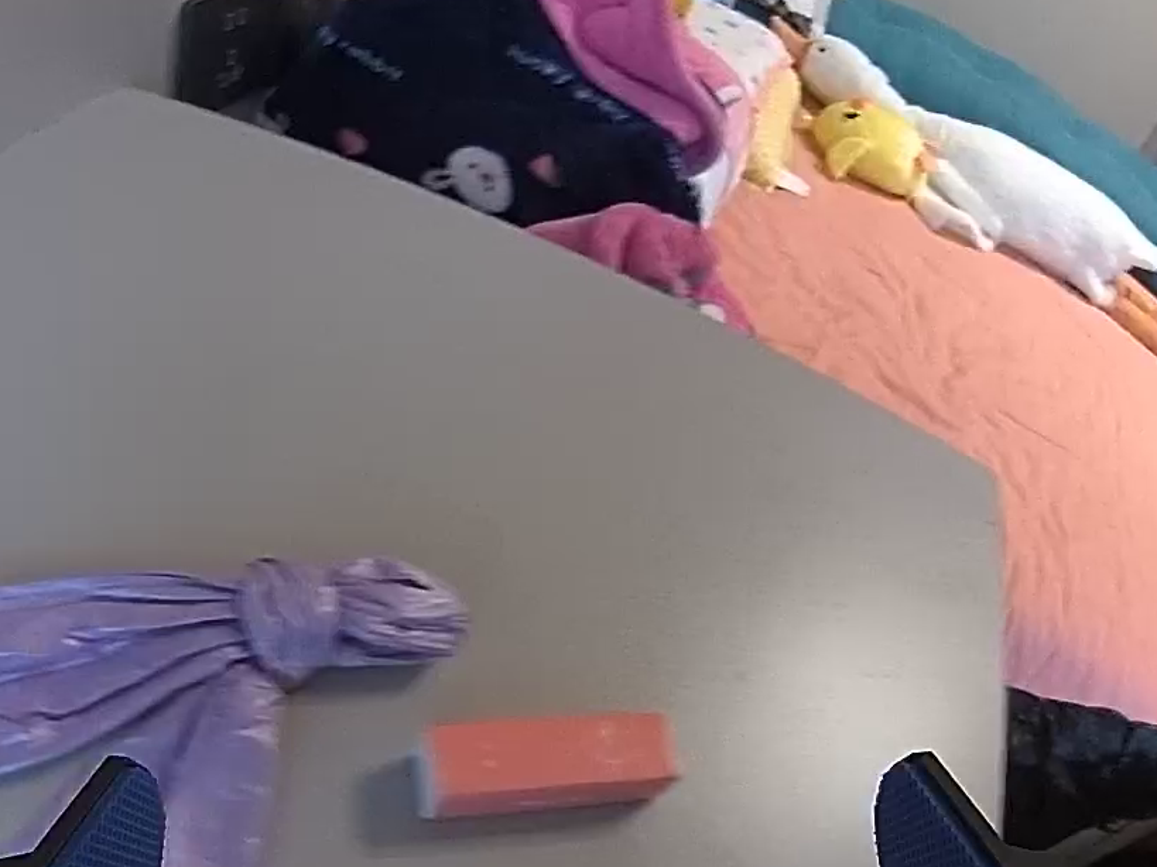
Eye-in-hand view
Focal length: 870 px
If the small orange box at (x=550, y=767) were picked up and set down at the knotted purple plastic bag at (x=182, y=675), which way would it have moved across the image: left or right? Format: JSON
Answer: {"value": "left"}
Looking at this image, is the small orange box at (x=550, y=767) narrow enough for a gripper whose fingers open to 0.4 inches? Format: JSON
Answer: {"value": false}
